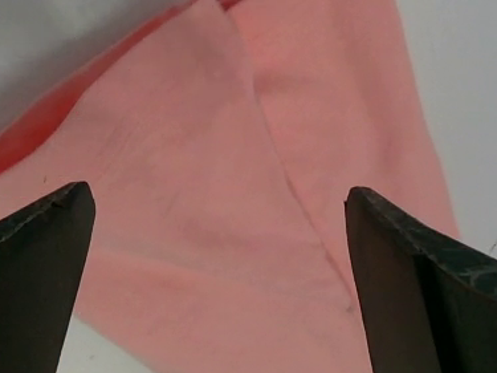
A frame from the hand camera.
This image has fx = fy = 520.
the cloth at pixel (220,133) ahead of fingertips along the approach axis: 6.2 centimeters
